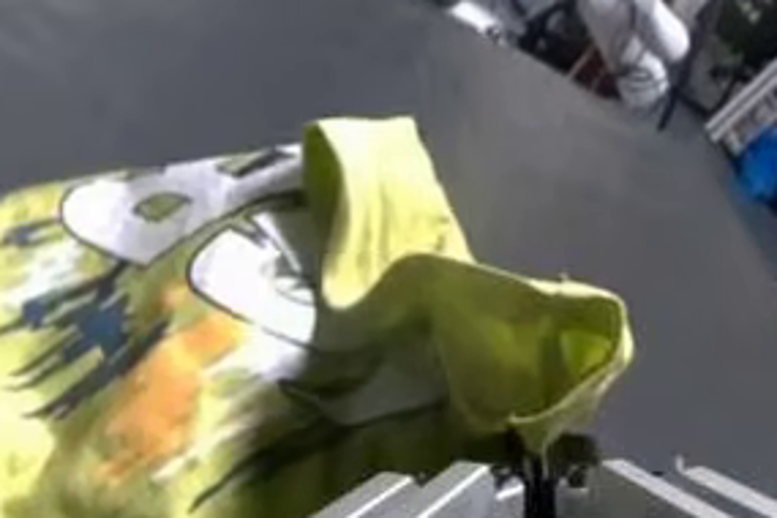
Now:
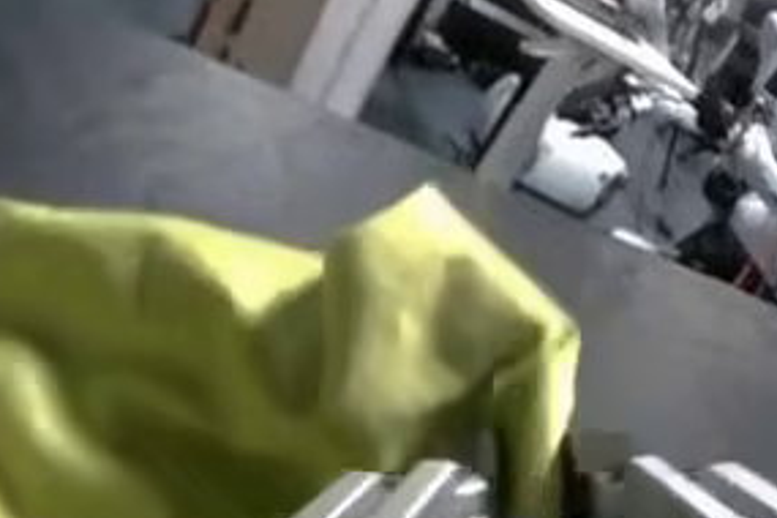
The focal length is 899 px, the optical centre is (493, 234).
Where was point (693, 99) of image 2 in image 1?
out of view
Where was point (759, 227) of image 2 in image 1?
[605, 12]
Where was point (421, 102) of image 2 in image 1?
out of view
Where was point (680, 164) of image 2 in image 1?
out of view
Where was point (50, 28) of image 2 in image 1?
out of view
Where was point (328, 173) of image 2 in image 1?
out of view
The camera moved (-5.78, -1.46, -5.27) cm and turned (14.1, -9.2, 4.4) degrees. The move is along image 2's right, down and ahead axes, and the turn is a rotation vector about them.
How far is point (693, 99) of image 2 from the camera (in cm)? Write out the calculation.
In image 1: out of view, so can't triangulate
Estimated depth ≈ 166.0 cm
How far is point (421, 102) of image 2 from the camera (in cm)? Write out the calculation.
In image 1: out of view, so can't triangulate
Estimated depth ≈ 327.2 cm
